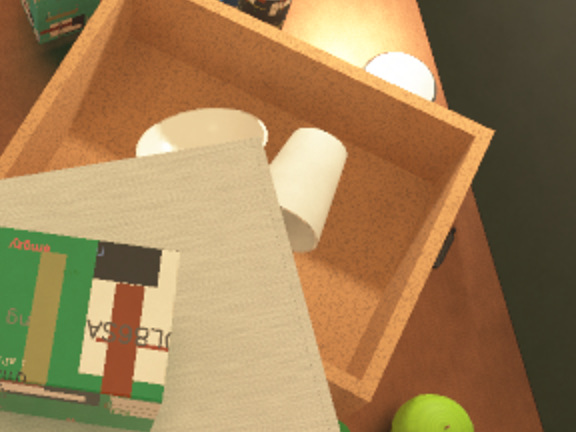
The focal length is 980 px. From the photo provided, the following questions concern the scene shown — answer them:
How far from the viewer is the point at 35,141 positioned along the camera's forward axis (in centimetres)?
92.9

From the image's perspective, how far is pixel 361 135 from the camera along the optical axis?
107.9 cm

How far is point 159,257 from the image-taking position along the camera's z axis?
1.293ft

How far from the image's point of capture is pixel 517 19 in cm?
129.9

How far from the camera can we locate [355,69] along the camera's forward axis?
3.281ft

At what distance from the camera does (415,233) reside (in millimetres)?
1051

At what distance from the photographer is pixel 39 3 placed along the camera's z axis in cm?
100.5

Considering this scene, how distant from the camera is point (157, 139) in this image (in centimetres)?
102.5
